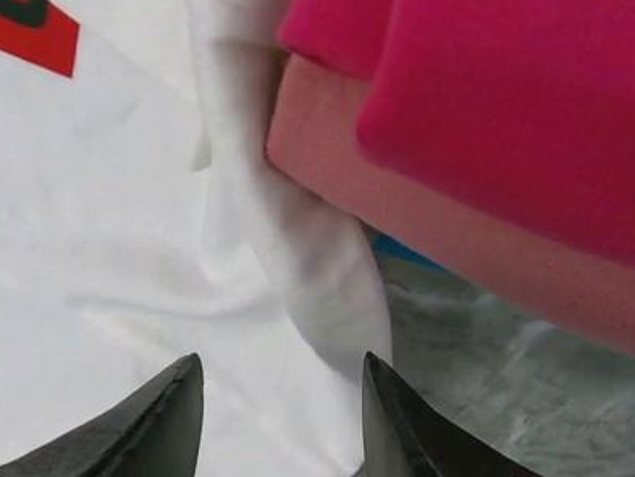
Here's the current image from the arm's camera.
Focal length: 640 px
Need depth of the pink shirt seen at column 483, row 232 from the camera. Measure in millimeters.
The pink shirt seen at column 483, row 232 has a depth from the camera of 118 mm.
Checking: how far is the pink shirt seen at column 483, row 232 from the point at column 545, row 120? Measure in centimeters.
Measured point to point, the pink shirt seen at column 483, row 232 and the point at column 545, row 120 are 3.9 cm apart.
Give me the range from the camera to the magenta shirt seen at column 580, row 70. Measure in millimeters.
The range from the camera to the magenta shirt seen at column 580, row 70 is 77 mm.
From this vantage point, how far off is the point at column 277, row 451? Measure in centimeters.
The point at column 277, row 451 sits 22.0 cm from the camera.
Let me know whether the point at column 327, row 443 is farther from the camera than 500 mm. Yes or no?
no
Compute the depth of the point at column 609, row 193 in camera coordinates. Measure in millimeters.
In this image, the depth of the point at column 609, row 193 is roughly 84 mm.
